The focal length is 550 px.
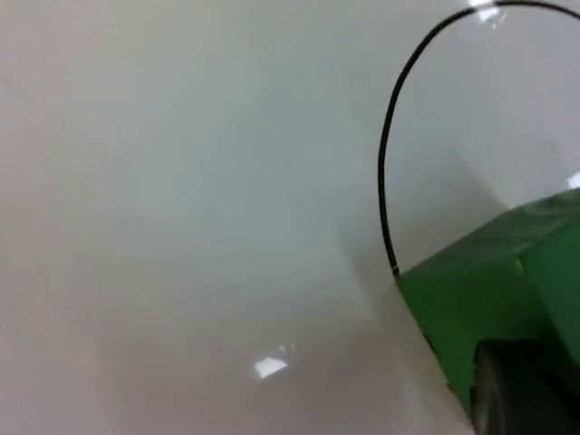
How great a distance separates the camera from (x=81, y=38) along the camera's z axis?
151 mm

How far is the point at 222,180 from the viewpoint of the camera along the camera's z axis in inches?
6.07

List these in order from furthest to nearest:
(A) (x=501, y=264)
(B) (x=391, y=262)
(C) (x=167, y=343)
(B) (x=391, y=262) → (C) (x=167, y=343) → (A) (x=501, y=264)

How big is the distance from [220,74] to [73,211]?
0.06 meters

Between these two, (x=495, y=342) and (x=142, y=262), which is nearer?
(x=495, y=342)

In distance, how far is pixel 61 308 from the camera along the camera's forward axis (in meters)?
0.14

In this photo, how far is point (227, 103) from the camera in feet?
0.52

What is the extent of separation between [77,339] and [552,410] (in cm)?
10.4

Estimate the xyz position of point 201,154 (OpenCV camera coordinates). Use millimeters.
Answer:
(-26, -20, 154)

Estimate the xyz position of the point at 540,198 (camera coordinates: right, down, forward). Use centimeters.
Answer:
(8.1, -0.9, 18.4)

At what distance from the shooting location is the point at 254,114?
161 mm

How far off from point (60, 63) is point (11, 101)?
1.6 cm

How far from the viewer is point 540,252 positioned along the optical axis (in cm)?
10.9

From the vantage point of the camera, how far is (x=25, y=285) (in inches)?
5.30

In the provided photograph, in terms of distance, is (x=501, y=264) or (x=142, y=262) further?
(x=142, y=262)

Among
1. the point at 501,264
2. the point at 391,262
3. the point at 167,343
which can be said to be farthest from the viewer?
the point at 391,262

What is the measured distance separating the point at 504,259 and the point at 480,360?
0.02 m

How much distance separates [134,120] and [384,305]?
8.7 centimetres

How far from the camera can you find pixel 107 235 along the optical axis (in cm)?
14.2

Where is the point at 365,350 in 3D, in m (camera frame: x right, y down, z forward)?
(0.020, 0.035, 0.156)

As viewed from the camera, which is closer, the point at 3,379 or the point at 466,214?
the point at 3,379

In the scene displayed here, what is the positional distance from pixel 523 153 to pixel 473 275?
80 millimetres

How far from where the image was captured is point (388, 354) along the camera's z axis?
0.16 meters
